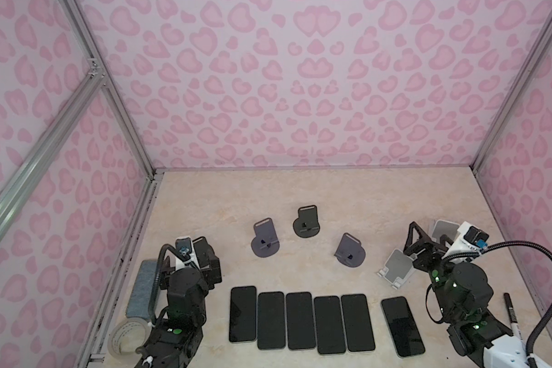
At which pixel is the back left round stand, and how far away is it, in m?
(265, 243), 0.976 m
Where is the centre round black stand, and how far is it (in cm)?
(306, 225), 102.3 cm
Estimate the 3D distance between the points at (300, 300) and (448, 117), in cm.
75.3
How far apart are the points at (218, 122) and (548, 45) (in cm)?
95.2
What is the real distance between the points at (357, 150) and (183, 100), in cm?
60.0
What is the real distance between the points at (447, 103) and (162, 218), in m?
0.975
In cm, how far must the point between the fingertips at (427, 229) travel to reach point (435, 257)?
10.6
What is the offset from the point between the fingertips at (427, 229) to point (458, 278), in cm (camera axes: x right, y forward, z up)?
-2.3, -19.8, -6.7
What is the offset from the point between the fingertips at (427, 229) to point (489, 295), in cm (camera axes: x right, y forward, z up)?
2.0, -21.7, -9.1
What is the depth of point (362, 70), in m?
0.991
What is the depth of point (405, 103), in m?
1.069
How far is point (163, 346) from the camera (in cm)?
58.9
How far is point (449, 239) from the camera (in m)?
0.793
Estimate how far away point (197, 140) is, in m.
1.162
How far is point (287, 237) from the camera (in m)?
1.044
